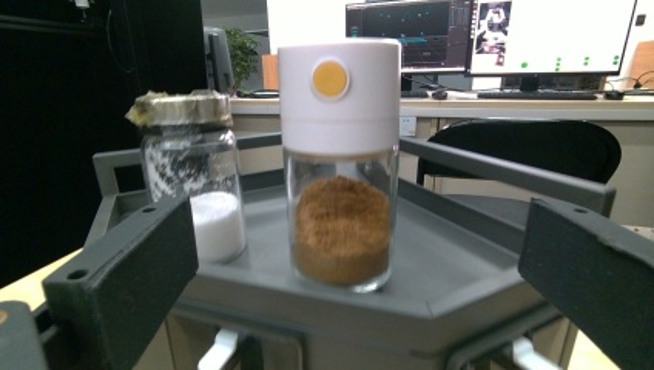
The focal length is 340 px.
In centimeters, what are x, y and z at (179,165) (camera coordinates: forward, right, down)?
(20.7, -9.1, -1.2)

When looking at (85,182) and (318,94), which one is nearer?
(318,94)

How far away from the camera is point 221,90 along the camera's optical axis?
213.4 cm

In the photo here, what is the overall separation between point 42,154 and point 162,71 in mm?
550

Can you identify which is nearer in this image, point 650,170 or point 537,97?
point 650,170

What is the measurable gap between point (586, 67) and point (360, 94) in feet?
5.84

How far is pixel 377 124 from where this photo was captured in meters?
0.16

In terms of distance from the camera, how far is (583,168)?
80.0 centimetres

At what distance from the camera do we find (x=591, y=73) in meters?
1.46

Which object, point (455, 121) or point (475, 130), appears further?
point (455, 121)

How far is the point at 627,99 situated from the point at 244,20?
3905 millimetres

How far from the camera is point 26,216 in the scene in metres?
1.18

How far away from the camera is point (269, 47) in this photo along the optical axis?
4.14m

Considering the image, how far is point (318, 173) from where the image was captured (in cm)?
17.1

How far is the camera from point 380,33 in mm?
1766

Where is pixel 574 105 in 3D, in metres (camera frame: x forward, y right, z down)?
(1.304, 0.972, -0.311)

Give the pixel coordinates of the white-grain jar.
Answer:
[190, 185]

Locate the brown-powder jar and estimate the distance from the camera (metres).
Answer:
(340,164), 0.166 metres

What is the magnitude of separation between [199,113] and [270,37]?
415.6 centimetres
